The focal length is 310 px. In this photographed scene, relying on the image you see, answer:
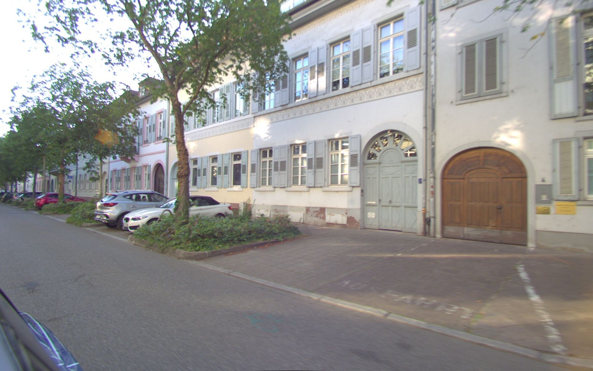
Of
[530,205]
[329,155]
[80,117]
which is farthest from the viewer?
[80,117]

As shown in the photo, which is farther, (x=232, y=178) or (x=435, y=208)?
(x=232, y=178)

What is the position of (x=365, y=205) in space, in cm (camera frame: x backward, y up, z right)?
(-1190, -79, 285)

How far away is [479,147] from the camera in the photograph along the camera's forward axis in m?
9.28

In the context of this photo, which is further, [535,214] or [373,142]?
[373,142]

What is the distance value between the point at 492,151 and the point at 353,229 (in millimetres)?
5088

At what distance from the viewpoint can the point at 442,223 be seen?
979cm

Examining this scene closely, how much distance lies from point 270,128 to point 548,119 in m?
10.8

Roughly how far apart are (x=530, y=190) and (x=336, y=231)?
580 centimetres

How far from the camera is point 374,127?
37.9 feet

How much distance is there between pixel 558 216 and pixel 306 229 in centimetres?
741

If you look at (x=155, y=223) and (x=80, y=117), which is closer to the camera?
(x=155, y=223)

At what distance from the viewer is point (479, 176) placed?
9270 mm

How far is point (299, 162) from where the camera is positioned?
14.2m

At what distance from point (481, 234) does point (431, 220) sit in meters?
1.43

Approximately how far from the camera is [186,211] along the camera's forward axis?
391 inches

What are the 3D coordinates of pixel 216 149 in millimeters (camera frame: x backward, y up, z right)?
(-18818, 2069, -4622)

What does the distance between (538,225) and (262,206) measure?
11031 mm

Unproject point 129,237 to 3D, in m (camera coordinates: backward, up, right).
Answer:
(-9.96, -1.66, -5.23)

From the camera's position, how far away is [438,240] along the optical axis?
29.6ft

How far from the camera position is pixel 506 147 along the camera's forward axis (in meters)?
8.83

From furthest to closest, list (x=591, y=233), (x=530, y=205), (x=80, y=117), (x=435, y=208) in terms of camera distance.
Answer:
(x=80, y=117) > (x=435, y=208) > (x=530, y=205) > (x=591, y=233)

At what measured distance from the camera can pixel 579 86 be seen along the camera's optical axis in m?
7.64
